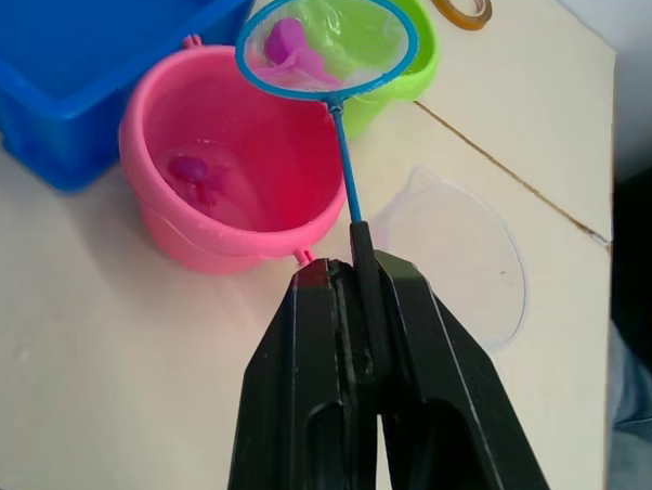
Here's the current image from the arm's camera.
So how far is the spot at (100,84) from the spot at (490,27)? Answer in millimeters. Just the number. 487
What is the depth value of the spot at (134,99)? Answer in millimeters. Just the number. 180
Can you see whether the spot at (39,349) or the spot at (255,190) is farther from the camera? spot at (255,190)
